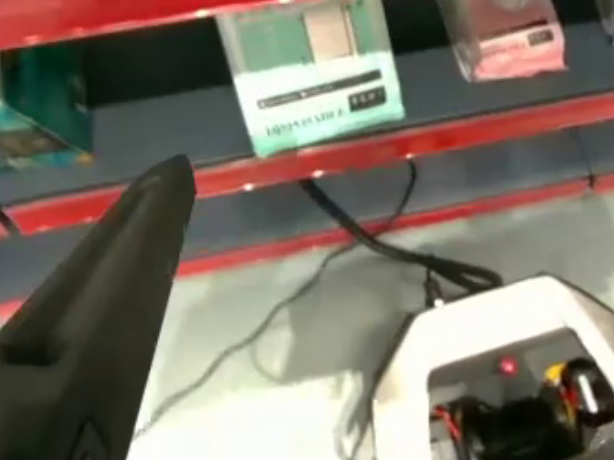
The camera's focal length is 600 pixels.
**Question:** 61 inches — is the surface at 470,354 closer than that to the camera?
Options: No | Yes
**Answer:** Yes

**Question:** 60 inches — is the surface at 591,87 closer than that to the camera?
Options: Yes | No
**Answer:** Yes

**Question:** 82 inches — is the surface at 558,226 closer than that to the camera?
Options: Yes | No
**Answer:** Yes

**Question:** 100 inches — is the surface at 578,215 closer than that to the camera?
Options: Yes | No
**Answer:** Yes

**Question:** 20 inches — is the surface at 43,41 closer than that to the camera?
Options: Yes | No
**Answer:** Yes

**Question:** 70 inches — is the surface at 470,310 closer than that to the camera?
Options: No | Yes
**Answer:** Yes

